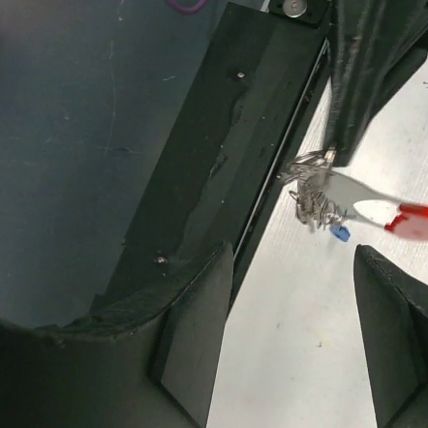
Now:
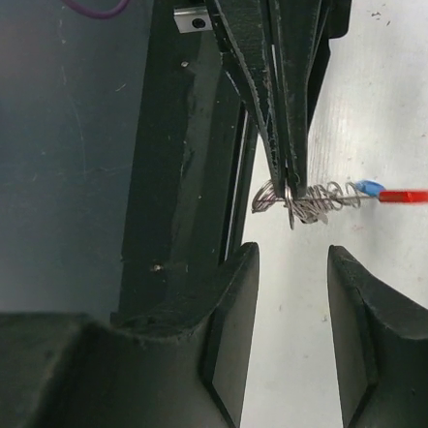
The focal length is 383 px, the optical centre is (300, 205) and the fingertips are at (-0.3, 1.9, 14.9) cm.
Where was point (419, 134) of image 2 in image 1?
out of view
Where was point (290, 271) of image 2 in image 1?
[295, 292]
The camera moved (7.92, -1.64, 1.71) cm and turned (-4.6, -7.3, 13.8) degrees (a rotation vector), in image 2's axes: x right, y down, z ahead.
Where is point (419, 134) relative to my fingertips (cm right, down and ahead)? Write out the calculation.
Same point in image 1: out of view, so can't triangulate
Depth by eye ≈ 37.4 cm
Right of the camera ≈ 11.8 cm
Down from the camera ≈ -7.1 cm
Offset = (right, down, depth) - fingertips = (11.8, -7.1, 37.4) - (-0.3, 1.9, 14.9) = (12.1, -9.0, 22.5) cm
Is that point where the fingertips would close? no
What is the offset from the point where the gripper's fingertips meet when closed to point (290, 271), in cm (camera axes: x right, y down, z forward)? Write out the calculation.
Same point in image 1: (295, 292)
Lens distortion: small
Corrected for the turn = (295, 292) rotated by (4.6, 7.3, -13.8) degrees = (360, 254)
Shift in x = 360 - 290 = 70 px
Pixels from centre = 360 - 300 = 60 px
Depth = (focal length · move right - pixels from centre · move ahead) / shift = (383 · 7.92 - 60 · 1.71) / 70 = (3033.36 - 102.6) / 70 = 2930.76 / 70 = 41.9 cm
Right of the camera = (x - centre x) · depth / focal length = (290 - 300) · 41.9 / 383 = -1.1 cm
Down from the camera = (y - centre y) · depth / focal length = (271 - 205) · 41.9 / 383 = 7.2 cm
Offset = (right, down, depth) - fingertips = (-1.1, 7.2, 41.9) - (-0.3, 1.9, 14.9) = (-0.8, 5.3, 27.0) cm
Is that point where the fingertips would close? no
